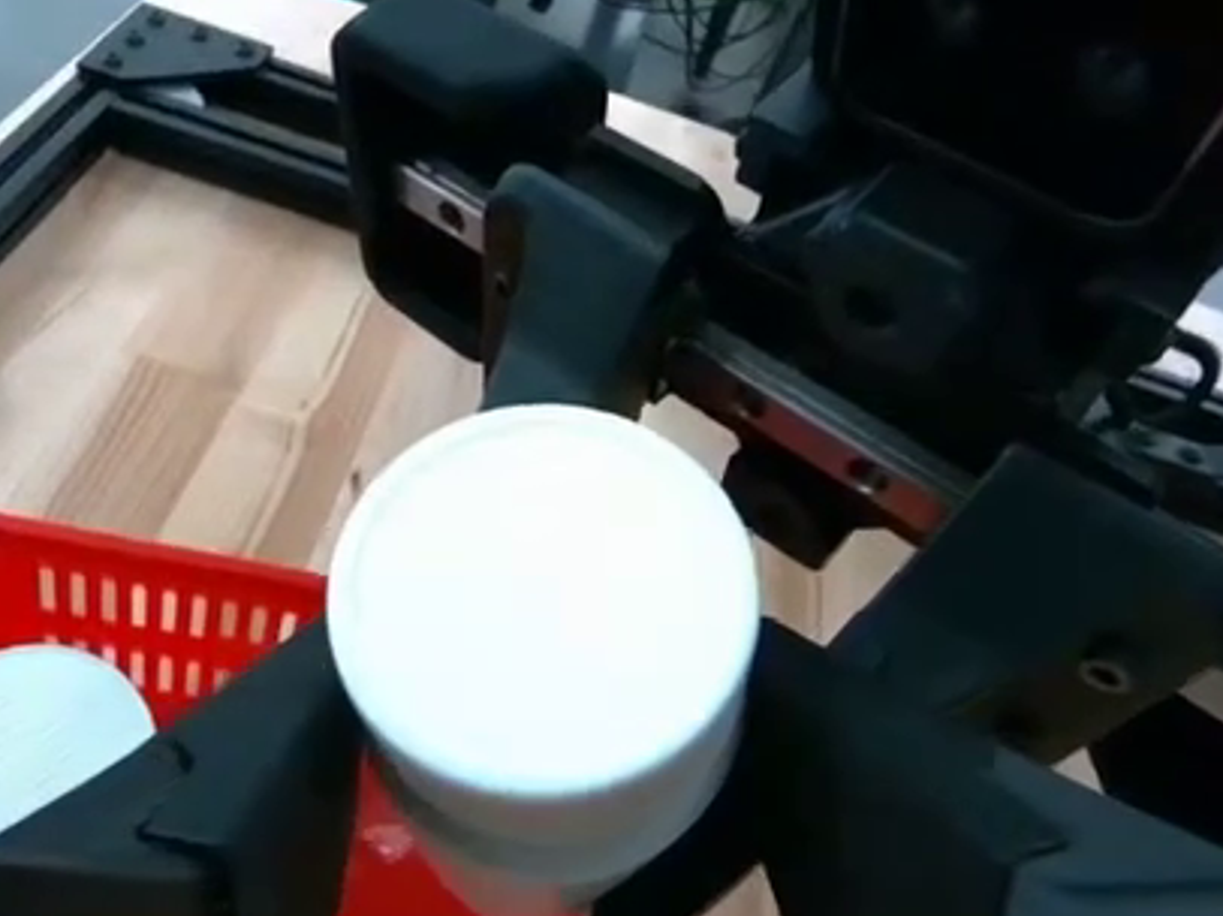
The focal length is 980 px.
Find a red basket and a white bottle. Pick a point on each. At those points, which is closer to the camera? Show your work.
Red basket: pixel (179, 613), depth ~ 22.7 cm
White bottle: pixel (540, 564), depth ~ 8.1 cm
Compare the depths: 8.1 < 22.7
Closer to the camera: white bottle
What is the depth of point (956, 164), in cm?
12.1
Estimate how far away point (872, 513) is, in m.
0.15
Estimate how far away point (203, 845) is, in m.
0.06
